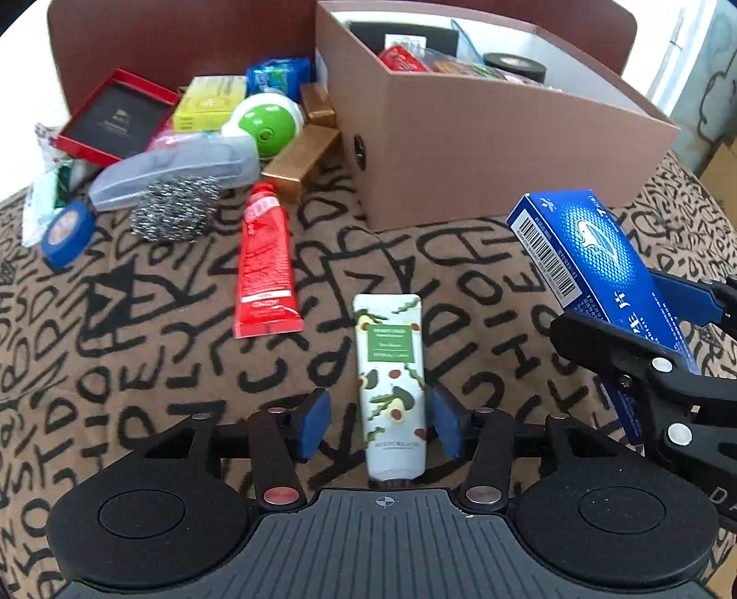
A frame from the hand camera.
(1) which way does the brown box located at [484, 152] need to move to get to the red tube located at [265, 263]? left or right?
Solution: left
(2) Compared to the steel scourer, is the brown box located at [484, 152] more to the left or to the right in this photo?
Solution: right
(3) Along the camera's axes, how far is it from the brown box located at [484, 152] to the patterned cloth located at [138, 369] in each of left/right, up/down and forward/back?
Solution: left 8.1 inches, down 5.3 inches and back 1.3 inches
